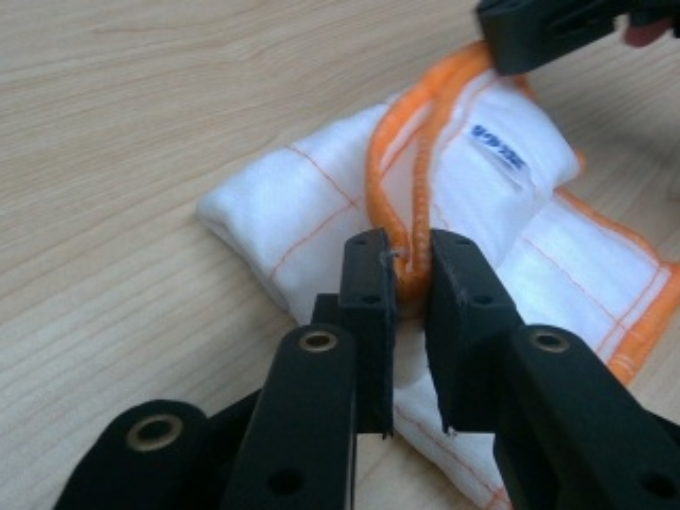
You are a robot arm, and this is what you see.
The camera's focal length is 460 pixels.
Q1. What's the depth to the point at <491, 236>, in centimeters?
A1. Around 13.9 cm

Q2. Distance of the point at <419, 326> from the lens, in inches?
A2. Around 4.0 in

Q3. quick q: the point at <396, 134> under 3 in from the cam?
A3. No

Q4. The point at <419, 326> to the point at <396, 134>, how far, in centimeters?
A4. Around 6.7 cm

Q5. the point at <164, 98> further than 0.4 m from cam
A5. No

